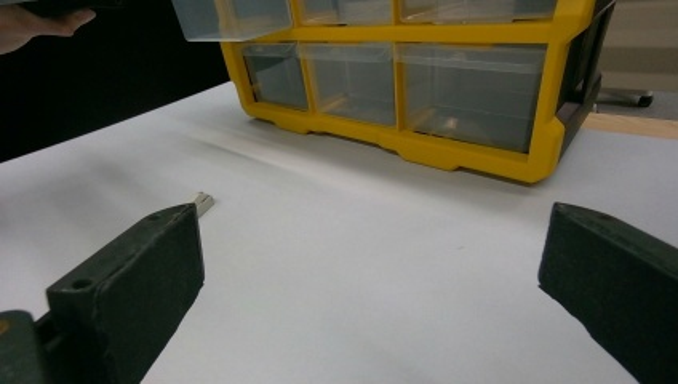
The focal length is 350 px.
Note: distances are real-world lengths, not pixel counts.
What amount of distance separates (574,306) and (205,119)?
0.539 metres

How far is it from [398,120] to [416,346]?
0.212 metres

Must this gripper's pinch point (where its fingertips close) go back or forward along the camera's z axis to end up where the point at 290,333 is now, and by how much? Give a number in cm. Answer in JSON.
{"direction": "forward", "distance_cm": 8.1}

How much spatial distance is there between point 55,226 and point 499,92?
41.3 cm

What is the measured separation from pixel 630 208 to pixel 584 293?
0.688 feet

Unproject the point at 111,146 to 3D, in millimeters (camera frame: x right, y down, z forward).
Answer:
(-325, -64, 493)

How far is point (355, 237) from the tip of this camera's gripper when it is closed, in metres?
0.144

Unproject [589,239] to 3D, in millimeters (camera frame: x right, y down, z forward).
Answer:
(57, 11, 78)

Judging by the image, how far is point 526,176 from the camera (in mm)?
263

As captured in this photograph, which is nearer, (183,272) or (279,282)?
(183,272)

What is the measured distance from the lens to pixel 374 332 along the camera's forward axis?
0.187 metres

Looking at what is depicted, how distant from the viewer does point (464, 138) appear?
301mm

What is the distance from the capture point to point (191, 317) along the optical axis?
0.214 m

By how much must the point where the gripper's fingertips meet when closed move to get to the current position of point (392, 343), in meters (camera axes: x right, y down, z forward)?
(0.019, 0.072, 0.067)

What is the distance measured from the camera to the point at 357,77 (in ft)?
1.138

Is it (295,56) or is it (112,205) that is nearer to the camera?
(112,205)

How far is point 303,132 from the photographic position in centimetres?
42.7

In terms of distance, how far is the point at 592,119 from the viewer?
0.360 meters

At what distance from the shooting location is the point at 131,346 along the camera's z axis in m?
0.064

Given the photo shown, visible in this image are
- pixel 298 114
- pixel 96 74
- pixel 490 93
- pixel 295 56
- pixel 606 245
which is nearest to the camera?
pixel 606 245

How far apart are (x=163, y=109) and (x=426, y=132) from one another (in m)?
0.497

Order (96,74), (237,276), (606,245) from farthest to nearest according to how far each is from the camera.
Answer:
(96,74) → (237,276) → (606,245)

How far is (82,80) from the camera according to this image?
2.933 feet

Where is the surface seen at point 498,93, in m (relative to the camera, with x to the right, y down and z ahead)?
(0.122, -0.075, 0.264)

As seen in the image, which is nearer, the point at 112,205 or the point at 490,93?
the point at 490,93

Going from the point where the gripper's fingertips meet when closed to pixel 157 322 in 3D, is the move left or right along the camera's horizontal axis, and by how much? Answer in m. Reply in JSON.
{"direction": "left", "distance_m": 0.046}

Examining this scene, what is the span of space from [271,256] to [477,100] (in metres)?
0.202
